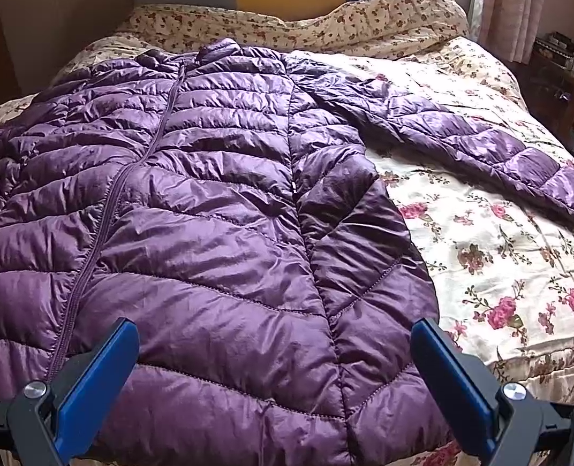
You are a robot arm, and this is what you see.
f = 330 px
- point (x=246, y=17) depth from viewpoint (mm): 884
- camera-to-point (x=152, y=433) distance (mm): 116
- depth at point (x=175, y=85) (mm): 424
